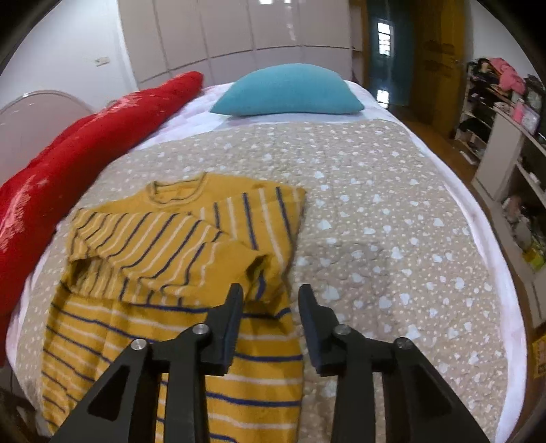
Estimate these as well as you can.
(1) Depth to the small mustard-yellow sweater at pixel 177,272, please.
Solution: 21.5 centimetres.
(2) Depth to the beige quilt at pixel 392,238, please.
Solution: 23.7 centimetres.
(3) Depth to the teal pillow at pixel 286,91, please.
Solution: 50.8 centimetres.
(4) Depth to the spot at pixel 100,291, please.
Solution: 21.6 centimetres.
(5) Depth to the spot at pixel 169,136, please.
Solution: 55.1 centimetres.
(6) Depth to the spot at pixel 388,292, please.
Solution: 19.3 centimetres.
